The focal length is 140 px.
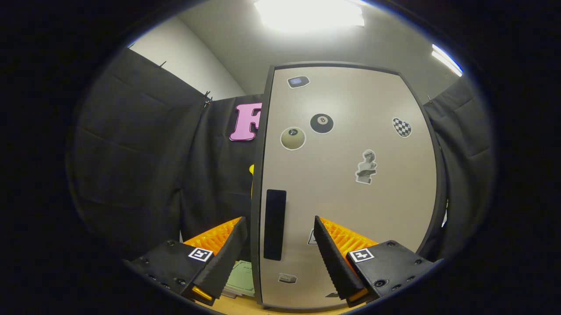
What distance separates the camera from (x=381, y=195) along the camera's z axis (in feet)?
0.592

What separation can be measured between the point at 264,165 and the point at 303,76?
0.840 ft

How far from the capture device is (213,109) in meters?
0.990

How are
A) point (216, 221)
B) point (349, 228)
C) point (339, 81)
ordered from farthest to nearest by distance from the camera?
point (216, 221), point (339, 81), point (349, 228)

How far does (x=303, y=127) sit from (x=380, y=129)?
0.148m

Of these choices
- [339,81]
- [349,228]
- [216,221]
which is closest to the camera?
[349,228]

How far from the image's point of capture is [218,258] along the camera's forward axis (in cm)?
6.5

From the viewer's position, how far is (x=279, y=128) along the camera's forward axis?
0.254 metres

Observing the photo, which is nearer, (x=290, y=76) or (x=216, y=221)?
(x=290, y=76)

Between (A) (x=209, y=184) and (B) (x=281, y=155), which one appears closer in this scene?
(B) (x=281, y=155)

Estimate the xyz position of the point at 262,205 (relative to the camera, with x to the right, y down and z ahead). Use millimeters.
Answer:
(-30, 83, 216)

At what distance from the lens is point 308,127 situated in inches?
9.50

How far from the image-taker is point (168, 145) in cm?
82.4

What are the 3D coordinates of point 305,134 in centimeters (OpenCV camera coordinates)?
(4.2, -5.3, 23.9)

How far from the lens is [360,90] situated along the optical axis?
0.761 ft

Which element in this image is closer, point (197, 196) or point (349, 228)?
point (349, 228)

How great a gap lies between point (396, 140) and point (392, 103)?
102 millimetres

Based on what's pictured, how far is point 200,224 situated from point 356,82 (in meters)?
1.063

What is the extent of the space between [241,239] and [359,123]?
270mm

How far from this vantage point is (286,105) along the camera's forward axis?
0.870ft

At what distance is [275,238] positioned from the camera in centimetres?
19.6

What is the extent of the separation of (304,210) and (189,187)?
86.1 cm

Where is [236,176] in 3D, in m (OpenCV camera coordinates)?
(-0.263, 0.103, 0.780)
